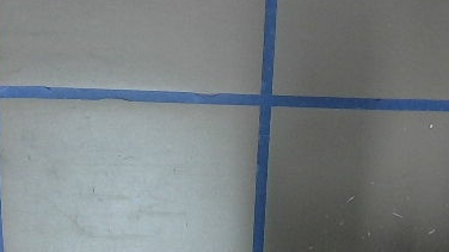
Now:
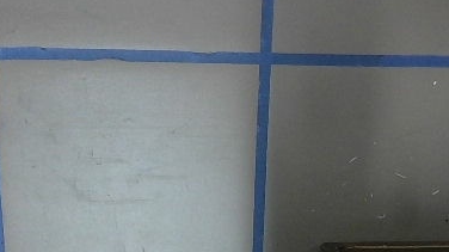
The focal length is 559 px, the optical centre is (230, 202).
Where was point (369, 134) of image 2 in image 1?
[367, 174]
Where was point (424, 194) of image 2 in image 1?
[420, 233]
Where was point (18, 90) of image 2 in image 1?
[22, 127]
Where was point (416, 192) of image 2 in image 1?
[412, 231]
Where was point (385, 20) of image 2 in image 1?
[383, 65]
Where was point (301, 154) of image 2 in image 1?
[300, 193]
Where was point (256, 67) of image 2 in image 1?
[256, 108]
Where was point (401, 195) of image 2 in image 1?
[398, 234]
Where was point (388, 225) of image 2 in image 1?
out of view
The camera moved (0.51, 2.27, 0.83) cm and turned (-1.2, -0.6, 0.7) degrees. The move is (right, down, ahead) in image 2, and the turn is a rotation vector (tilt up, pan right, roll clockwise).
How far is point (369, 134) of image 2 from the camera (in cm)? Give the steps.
In image 1: (367, 174)
Lens distortion: small
With the camera's turn undone = (367, 174) rotated by (1.2, 0.6, -0.7) degrees = (373, 160)
Shift in y = 160 - 134 = 26 px
Pixels from centre = 160 - 202 = -42 px
Depth = (focal length * move down - pixels from centre * move ahead) / shift = (559 * 2.27 - (-42) * 0.83) / 26 = (1268.93 - (-34.86)) / 26 = 1303.79 / 26 = 50.1 cm
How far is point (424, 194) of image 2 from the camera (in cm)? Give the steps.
In image 1: (420, 233)
Lens distortion: small
With the camera's turn undone = (420, 233) rotated by (1.2, 0.6, -0.7) degrees = (427, 219)
Shift in y = 219 - 194 = 25 px
Pixels from centre = 219 - 202 = 17 px
Depth = (focal length * move down - pixels from centre * move ahead) / shift = (559 * 2.27 - 17 * 0.83) / 25 = (1268.93 - 14.11) / 25 = 1254.82 / 25 = 50.2 cm
